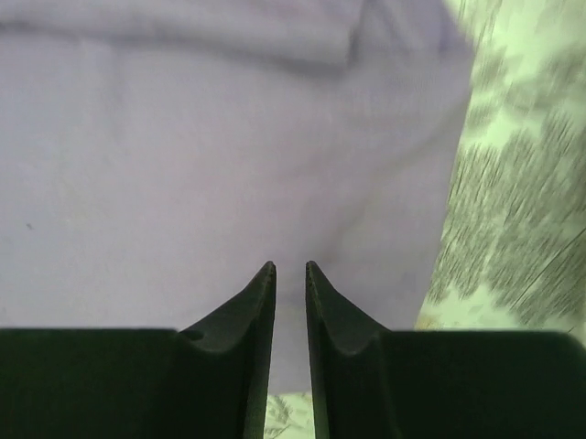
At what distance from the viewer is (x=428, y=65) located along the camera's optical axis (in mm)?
166

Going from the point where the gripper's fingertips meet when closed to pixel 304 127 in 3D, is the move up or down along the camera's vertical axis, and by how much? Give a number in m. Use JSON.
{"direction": "up", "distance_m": 0.069}

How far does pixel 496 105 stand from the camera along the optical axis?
0.165 m

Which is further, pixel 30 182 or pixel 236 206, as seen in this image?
pixel 30 182

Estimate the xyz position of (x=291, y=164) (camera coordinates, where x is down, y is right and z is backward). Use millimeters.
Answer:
(-32, -1, -192)

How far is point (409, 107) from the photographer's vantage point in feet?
0.566

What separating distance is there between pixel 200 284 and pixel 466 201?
0.522 feet

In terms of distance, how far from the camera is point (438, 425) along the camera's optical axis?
29 mm

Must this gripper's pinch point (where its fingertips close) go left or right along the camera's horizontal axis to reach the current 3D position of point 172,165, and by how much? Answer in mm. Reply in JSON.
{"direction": "left", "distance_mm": 68}

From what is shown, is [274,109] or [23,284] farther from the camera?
[23,284]

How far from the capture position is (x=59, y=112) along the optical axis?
212 millimetres

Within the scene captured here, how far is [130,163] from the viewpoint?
0.212 metres

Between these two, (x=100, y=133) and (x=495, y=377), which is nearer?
(x=495, y=377)

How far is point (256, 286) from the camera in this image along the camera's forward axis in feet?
0.375

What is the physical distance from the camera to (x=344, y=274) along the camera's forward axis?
20.3cm

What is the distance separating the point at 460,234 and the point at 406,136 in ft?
0.188

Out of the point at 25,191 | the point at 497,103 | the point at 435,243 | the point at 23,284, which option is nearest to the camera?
the point at 497,103

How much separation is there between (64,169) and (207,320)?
18.9 cm

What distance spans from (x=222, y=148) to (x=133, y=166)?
0.058 m

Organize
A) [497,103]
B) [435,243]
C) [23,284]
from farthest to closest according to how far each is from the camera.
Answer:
[23,284] → [435,243] → [497,103]

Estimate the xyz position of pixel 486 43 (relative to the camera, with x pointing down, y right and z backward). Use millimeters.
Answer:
(-81, 86, -159)

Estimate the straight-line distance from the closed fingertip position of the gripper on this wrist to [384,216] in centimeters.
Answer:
6.8

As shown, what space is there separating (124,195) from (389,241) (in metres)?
0.159

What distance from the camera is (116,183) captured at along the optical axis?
21.7 centimetres

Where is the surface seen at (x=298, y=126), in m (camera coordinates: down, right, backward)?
(-0.050, 0.003, -0.186)

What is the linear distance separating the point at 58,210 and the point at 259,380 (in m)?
0.214

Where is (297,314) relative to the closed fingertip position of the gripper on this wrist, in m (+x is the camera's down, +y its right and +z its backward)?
(0.035, 0.004, -0.067)
